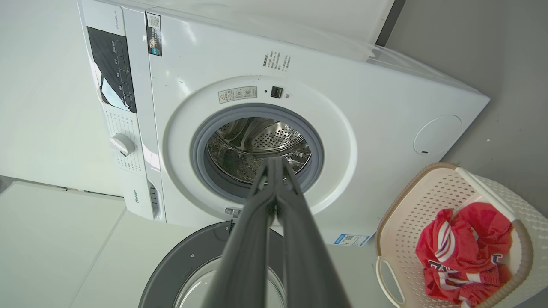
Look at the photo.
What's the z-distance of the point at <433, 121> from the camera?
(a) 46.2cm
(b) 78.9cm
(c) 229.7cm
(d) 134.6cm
a
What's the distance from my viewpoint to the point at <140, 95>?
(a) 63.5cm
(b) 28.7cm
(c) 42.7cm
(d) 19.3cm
c
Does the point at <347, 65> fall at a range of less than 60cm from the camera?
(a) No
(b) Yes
b
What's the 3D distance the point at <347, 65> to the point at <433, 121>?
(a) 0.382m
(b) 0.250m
b
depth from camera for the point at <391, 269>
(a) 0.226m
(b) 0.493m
b
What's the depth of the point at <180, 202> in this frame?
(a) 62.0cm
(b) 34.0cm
a
